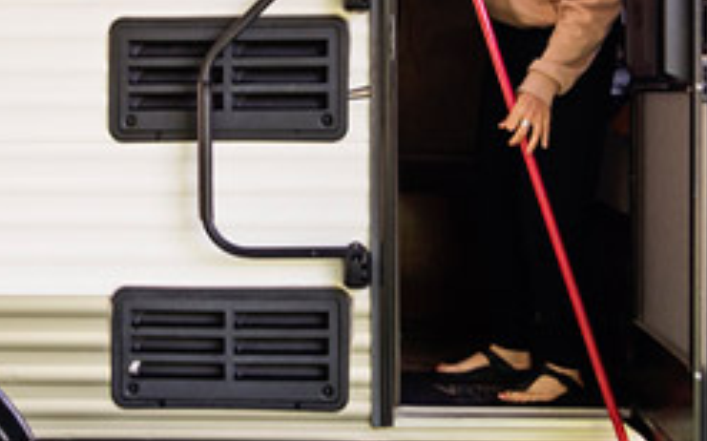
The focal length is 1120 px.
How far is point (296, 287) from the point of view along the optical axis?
2.88 m

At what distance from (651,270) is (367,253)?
0.83 meters

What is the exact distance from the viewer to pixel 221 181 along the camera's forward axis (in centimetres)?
285

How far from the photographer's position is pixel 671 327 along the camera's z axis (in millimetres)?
2979

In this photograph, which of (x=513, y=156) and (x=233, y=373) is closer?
(x=233, y=373)

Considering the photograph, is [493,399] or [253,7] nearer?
[253,7]

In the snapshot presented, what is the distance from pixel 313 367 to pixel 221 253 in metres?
0.38

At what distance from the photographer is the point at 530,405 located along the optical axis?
3.19 metres

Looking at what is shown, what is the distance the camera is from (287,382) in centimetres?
292

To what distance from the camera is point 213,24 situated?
2806 millimetres

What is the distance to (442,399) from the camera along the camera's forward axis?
326cm

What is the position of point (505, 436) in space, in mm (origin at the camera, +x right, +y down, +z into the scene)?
(390, 561, 3032)

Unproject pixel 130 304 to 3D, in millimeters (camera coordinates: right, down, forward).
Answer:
(-572, 216, 2853)

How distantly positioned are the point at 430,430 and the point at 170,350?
2.35 ft

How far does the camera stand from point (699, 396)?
2.71 meters

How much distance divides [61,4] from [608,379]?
1.87 meters

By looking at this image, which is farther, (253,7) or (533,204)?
(533,204)

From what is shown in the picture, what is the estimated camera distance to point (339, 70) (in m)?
2.83

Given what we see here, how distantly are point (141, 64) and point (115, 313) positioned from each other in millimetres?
642

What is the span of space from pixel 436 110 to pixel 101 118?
2910 mm

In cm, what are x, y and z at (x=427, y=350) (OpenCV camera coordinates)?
(26, 45, 403)
